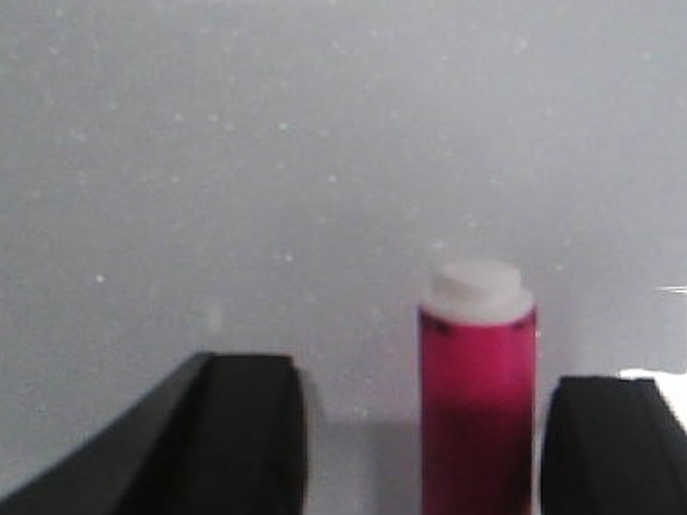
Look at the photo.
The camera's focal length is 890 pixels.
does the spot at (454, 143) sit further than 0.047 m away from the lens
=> yes
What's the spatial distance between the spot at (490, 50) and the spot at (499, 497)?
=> about 0.056 m
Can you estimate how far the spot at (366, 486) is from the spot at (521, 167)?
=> about 0.049 m
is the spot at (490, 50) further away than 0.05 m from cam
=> yes
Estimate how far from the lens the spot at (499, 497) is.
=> about 0.111 m
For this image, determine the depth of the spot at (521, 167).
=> about 0.116 m
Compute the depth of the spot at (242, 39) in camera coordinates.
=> about 0.113 m
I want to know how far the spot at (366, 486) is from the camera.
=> about 0.126 m
